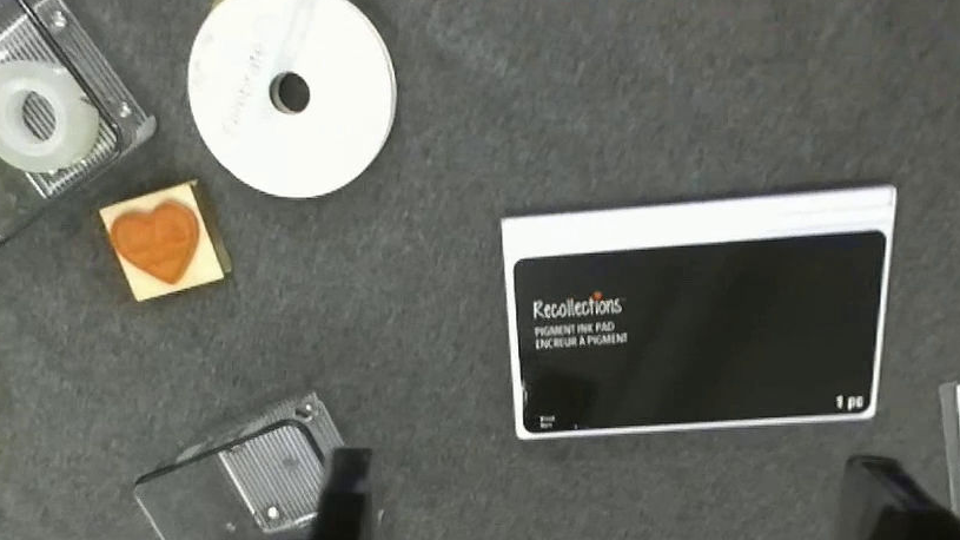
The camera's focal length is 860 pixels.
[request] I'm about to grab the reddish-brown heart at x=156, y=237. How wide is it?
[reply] About 4.0 cm
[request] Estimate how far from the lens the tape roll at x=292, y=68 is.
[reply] About 41.4 cm
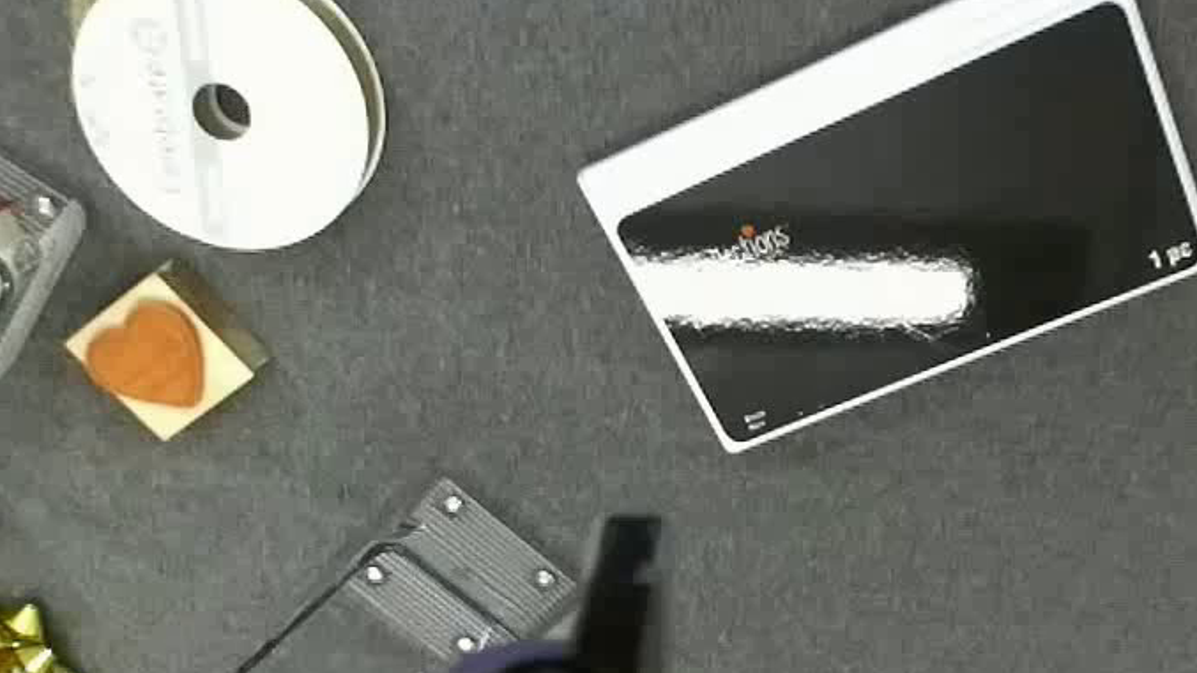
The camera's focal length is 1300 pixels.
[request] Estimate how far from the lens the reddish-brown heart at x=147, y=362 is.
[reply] About 48.7 cm
